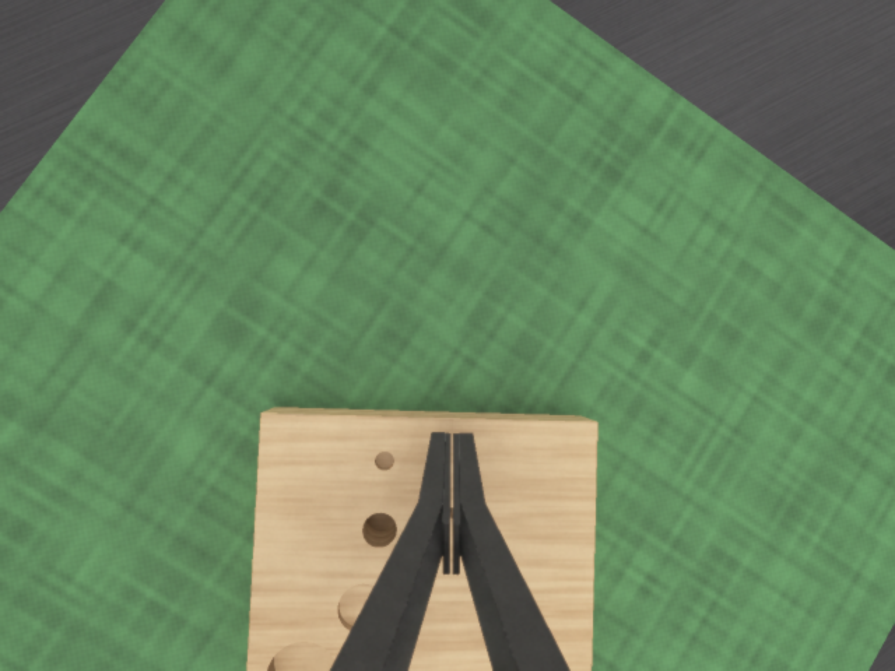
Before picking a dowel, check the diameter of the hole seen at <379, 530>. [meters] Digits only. 0.012
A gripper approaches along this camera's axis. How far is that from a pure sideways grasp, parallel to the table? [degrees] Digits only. 85
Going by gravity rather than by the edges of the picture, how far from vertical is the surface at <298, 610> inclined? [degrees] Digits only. 90
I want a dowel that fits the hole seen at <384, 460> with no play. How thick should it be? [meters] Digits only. 0.007
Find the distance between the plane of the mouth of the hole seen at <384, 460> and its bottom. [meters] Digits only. 0.004
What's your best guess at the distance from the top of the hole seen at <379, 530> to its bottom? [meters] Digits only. 0.016
